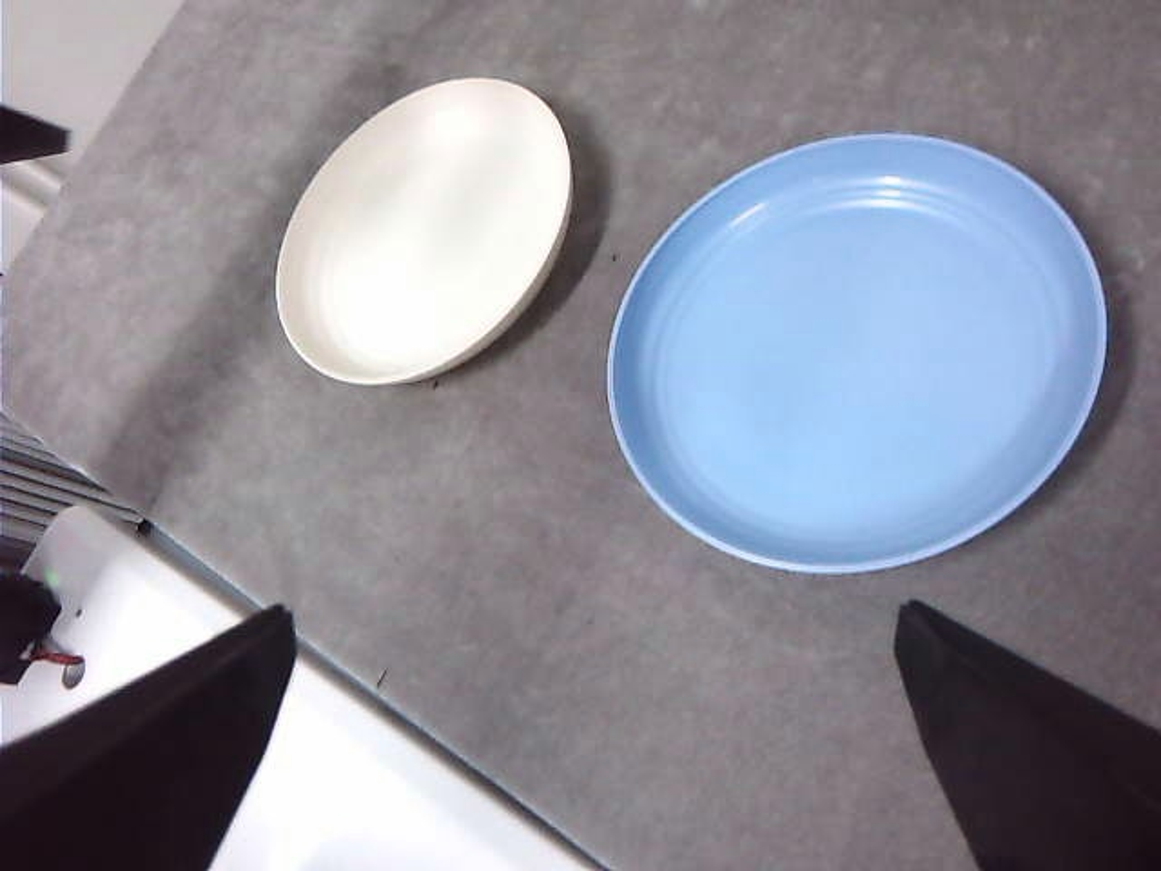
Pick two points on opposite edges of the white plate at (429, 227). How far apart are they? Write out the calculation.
True span ~ 20.0 cm
Edge pixels: (302, 359), (553, 109)
Span in pixels = sqrt((553 - 302)**2 + (359 - 109)**2) = 354 px
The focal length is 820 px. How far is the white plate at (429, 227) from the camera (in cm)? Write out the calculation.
Distance = focal length * true span / span in pixels = 820 * 20.0 / 354 = 46.3 cm
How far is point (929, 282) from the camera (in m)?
0.352
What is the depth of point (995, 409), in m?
0.325
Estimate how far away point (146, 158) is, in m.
0.668
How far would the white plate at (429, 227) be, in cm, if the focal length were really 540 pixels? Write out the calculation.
Distance = focal length * true span / span in pixels = 540 * 20.0 / 354 = 30.5 cm
